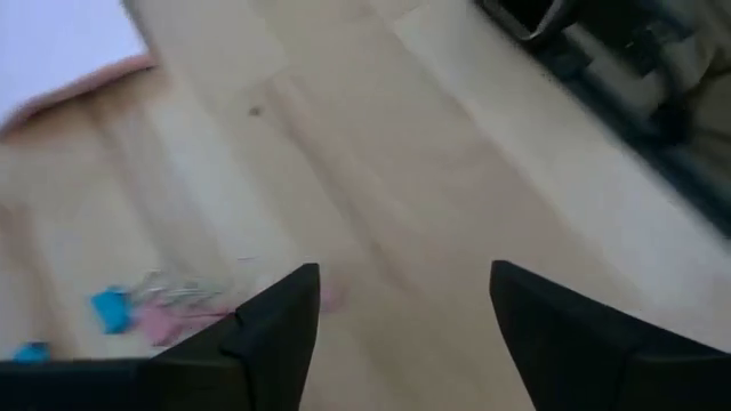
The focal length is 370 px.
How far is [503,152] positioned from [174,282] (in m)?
0.143

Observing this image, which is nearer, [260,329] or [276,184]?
[260,329]

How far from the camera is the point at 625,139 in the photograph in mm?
161

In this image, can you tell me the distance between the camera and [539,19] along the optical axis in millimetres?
164

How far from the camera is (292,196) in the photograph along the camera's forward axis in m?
0.152

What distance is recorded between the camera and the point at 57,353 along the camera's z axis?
5.19 inches

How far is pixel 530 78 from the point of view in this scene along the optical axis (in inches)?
6.78

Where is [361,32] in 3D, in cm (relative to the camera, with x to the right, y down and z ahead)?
(-0.4, -8.7, 18.2)

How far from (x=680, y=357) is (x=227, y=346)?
0.068 metres

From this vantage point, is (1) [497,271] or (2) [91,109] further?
(2) [91,109]

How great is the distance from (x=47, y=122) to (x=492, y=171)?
0.198m

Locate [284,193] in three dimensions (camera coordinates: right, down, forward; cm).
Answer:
(-3.5, -0.6, 15.3)

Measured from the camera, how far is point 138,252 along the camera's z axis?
0.144 m

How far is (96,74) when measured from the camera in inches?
6.17

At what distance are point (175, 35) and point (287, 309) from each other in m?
0.169

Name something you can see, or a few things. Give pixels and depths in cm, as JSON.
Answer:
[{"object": "clips", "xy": [150, 314], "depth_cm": 13.6}]

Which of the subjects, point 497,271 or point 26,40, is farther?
point 26,40

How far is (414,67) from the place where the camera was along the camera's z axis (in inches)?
6.86
